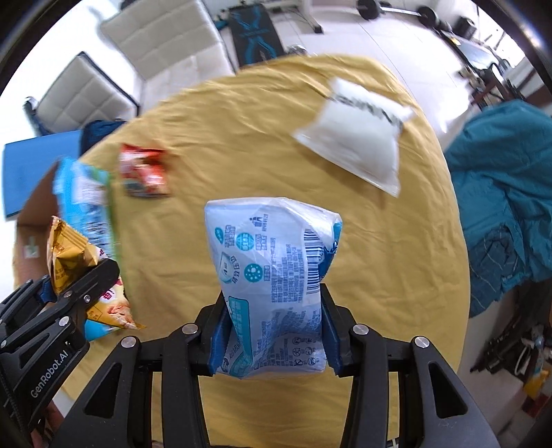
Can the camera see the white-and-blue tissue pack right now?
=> Yep.
